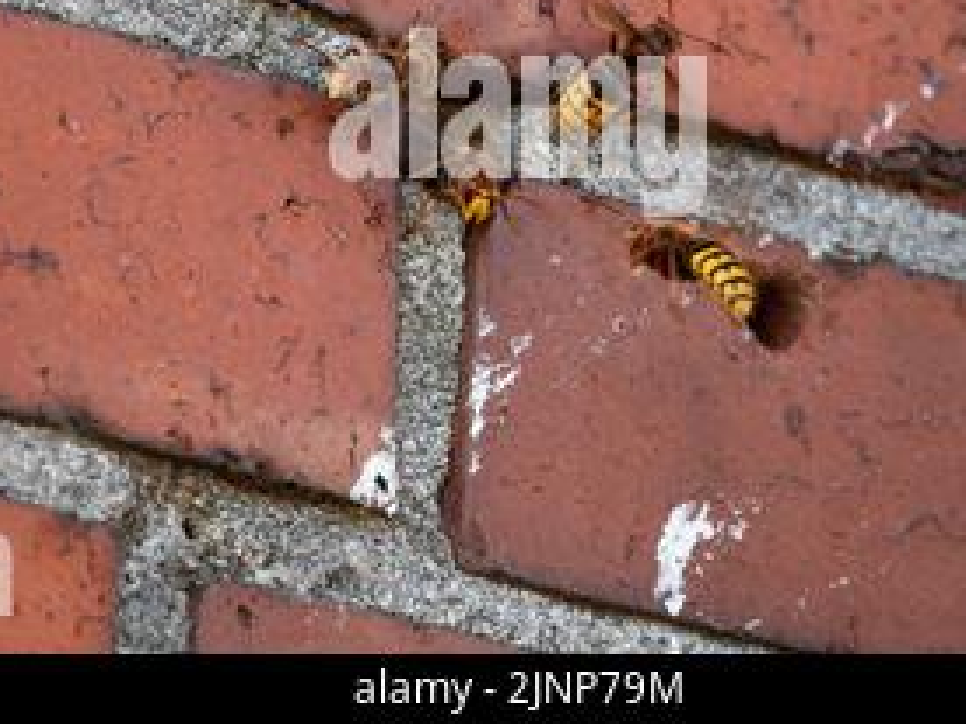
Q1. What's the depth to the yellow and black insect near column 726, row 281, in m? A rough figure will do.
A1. 0.68

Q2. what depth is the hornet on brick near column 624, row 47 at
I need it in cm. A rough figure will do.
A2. 69

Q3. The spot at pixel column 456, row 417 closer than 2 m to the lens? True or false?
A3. True

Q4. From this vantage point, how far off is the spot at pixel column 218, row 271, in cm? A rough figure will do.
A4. 67

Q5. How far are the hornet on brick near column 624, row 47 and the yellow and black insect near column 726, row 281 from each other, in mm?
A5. 44

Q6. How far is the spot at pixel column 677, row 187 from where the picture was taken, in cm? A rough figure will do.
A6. 69

